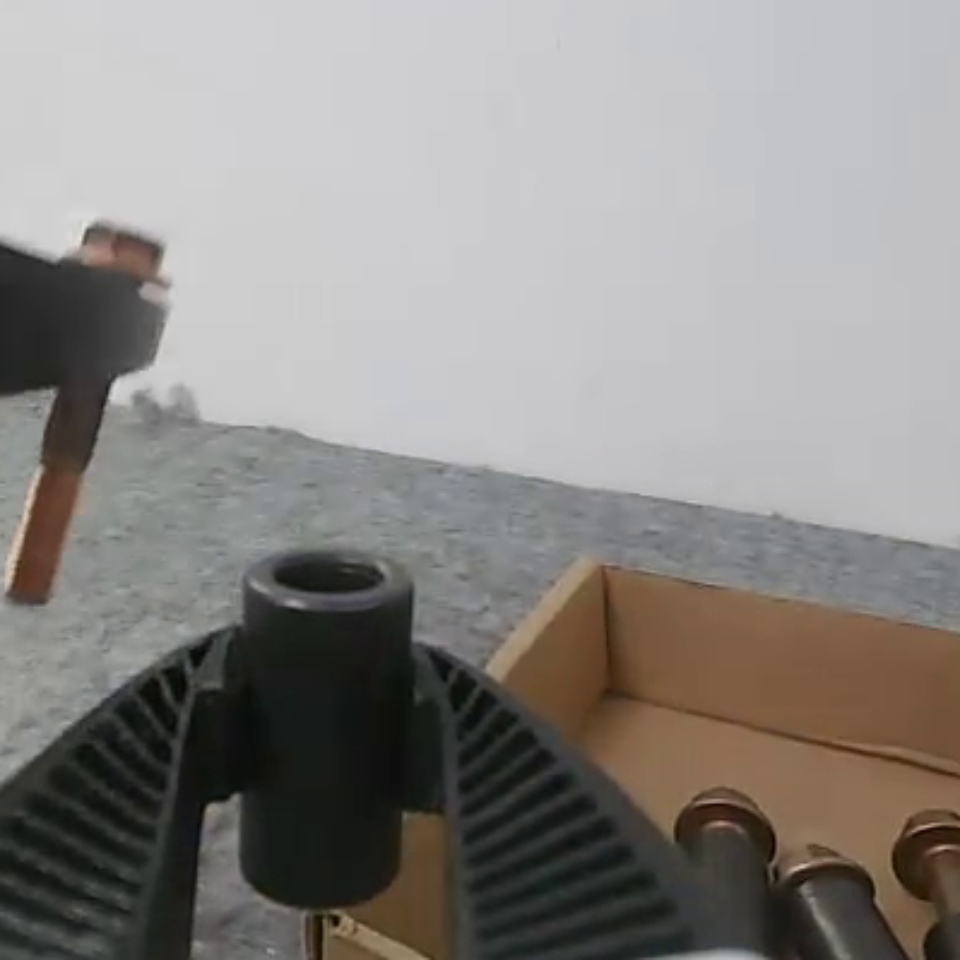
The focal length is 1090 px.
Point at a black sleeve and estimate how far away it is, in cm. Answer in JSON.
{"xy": [326, 754], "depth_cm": 11.2}
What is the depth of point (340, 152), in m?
0.460
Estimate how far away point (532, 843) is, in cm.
8.8
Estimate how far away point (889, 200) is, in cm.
37.4
